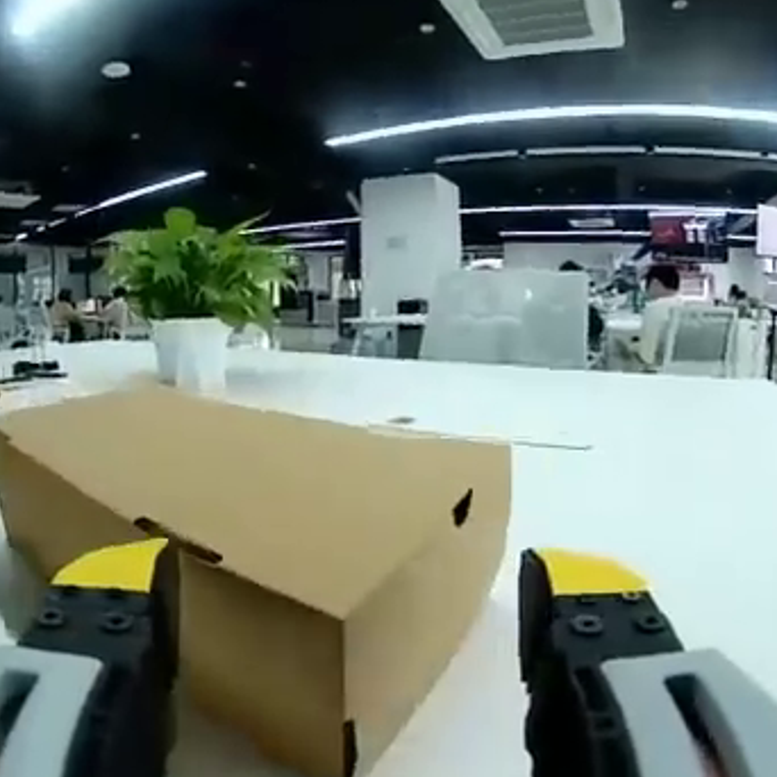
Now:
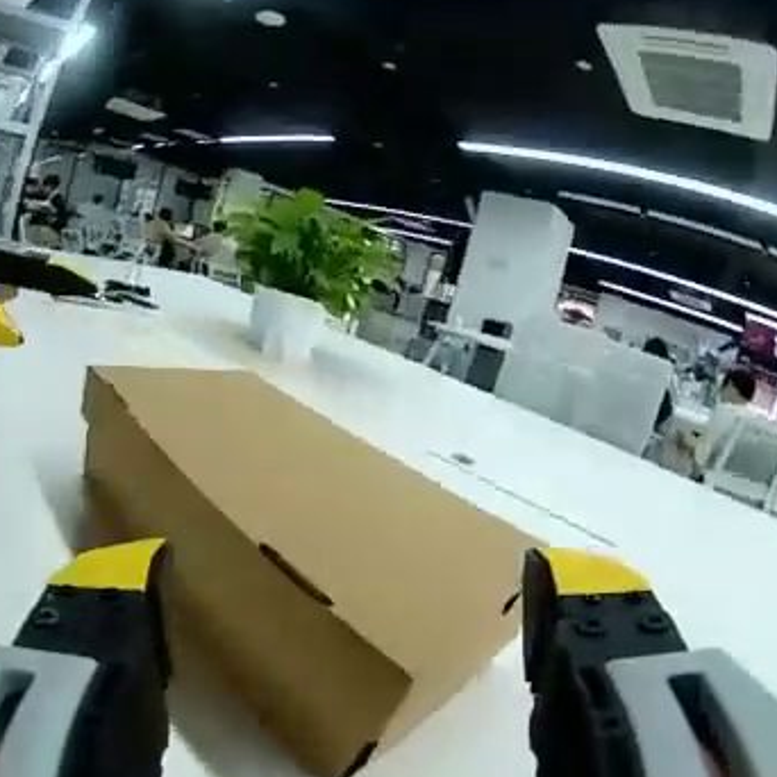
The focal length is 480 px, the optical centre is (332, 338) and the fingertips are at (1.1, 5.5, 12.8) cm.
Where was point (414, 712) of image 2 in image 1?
[403, 671]
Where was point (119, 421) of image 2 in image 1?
[18, 466]
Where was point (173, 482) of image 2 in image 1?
[83, 513]
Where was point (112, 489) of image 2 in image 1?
[32, 542]
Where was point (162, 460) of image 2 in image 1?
[68, 490]
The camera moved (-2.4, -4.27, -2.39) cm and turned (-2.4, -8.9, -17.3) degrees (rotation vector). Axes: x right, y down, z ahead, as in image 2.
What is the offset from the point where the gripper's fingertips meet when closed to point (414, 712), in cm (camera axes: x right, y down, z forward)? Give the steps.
In image 1: (403, 671)
Lens distortion: too large to triangulate
Depth ≈ 14.5 cm
Right of the camera ≈ 3.3 cm
Down from the camera ≈ 14.9 cm
From the fingertips = (right, down, depth) - fingertips = (3.3, 14.9, 14.5) - (1.1, 5.5, 12.8) = (2.2, 9.4, 1.7) cm
Would the fingertips close on that exact spot? no
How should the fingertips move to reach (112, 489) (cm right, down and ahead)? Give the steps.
In image 1: (32, 542)
Lens distortion: noticeable, but triangulation still works here
Without the rotation = (32, 542) rotated by (2.4, 8.9, 17.3) degrees = (91, 425)
Disparity in y = 425 - 489 = -64 px
Pixels from centre = 425 - 338 = 87 px
Depth = (focal length × move down - pixels from centre × move ahead) / disparity = (480 × (-4.27) - 87 × (-2.39)) / (-64) = (-2049.6 - (-207.93)) / (-64) = -1841.67 / (-64) = 28.8 cm
Right of the camera ≈ -14.9 cm
Down from the camera ≈ 10.3 cm
From the fingertips = (right, down, depth) - fingertips = (-14.9, 10.3, 28.8) - (1.1, 5.5, 12.8) = (-16.0, 4.8, 16.0) cm
Would the fingertips close on that exact spot? no
